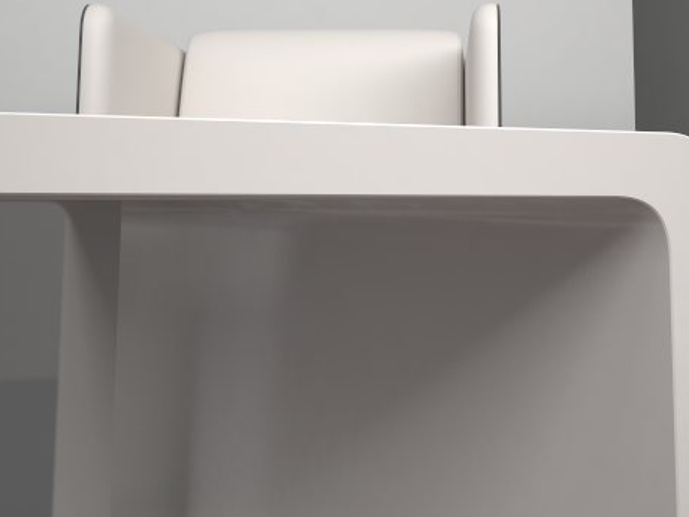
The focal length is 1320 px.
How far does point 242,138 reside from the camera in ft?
0.90

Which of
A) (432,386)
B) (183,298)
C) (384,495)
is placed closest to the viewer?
(432,386)

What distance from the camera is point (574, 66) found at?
4814 mm

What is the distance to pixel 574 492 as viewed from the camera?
1.18 feet

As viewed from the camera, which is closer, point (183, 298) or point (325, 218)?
point (325, 218)

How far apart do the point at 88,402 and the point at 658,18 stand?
6.93 meters

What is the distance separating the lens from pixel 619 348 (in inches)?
13.3

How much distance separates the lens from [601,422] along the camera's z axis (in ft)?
1.14

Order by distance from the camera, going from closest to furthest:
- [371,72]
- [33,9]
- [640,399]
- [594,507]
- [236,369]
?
[640,399]
[594,507]
[236,369]
[371,72]
[33,9]

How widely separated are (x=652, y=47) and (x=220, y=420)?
6945 millimetres

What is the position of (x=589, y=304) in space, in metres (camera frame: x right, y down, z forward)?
(0.06, 0.01, 0.35)

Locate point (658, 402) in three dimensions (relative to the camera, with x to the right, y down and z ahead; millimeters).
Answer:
(75, 34, 324)

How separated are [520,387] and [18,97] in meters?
3.94

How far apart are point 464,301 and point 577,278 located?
0.22 ft

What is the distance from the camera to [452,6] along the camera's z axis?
4634 mm

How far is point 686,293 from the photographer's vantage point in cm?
32

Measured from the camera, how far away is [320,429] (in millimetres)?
527

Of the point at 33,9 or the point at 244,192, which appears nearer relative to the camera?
the point at 244,192

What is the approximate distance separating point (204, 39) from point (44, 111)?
1.32 m

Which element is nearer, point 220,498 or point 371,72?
point 220,498

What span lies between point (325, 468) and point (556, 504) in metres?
0.17

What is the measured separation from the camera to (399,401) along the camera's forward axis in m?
0.46

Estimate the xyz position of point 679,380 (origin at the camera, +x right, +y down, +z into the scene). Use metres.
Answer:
(0.08, 0.03, 0.32)
